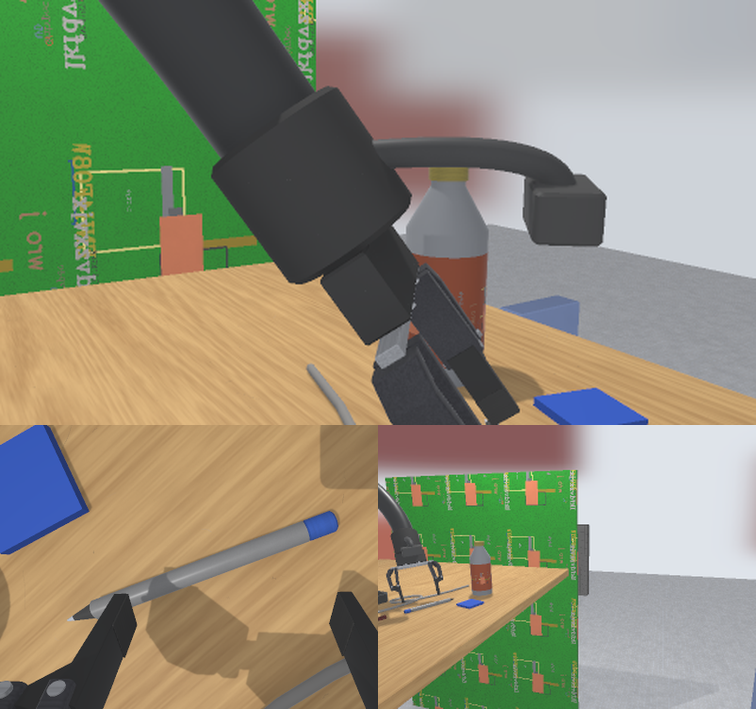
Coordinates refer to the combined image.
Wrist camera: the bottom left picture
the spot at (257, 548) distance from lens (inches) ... 5.1
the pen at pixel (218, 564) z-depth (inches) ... 5.3
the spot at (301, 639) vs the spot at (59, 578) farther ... spot at (59, 578)
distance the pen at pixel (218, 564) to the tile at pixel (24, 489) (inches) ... 4.4
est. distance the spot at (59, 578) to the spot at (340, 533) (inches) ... 5.9
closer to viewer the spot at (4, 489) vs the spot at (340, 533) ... spot at (340, 533)
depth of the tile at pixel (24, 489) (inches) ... 6.5
